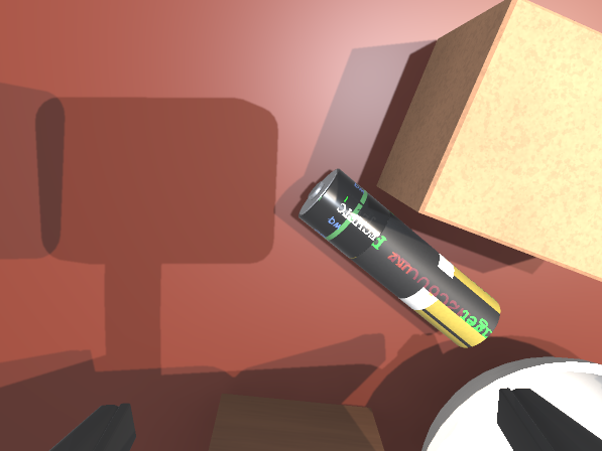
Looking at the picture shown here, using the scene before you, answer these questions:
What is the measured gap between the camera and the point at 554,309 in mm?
148

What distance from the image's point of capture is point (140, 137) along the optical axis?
5.14 inches

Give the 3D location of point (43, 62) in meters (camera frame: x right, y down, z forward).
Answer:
(-0.074, -0.047, 0.125)

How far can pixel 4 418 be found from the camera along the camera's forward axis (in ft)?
0.489

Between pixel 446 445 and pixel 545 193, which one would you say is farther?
pixel 446 445

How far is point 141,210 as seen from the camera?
13.5 centimetres

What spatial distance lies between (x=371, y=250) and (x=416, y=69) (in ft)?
0.182

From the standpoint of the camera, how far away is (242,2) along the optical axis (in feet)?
0.406

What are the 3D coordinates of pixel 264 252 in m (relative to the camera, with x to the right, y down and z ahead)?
(-0.012, 0.009, 0.140)

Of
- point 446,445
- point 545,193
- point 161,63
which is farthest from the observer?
point 446,445

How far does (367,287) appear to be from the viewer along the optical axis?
144 millimetres

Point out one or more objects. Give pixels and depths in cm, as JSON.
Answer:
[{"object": "battery", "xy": [399, 260], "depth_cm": 12.3}, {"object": "box", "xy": [519, 137], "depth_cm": 9.0}, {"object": "bowl", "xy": [559, 389], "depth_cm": 14.9}]

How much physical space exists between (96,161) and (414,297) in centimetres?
10.3

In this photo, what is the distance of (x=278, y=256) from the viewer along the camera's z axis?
0.140 metres

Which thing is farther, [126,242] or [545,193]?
[126,242]

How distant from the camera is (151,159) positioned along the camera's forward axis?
132mm

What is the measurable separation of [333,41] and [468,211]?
6.6cm

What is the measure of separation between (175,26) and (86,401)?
12.5cm
